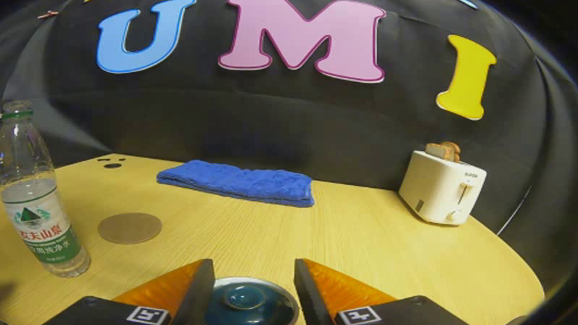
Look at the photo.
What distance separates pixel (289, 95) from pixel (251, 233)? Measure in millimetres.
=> 400 millimetres
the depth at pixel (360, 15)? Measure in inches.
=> 18.7 inches
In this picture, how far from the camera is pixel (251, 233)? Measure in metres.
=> 0.340 metres
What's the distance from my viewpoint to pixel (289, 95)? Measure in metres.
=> 0.574 metres
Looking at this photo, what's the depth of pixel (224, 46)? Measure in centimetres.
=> 51.7 centimetres
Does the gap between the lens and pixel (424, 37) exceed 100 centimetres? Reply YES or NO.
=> NO
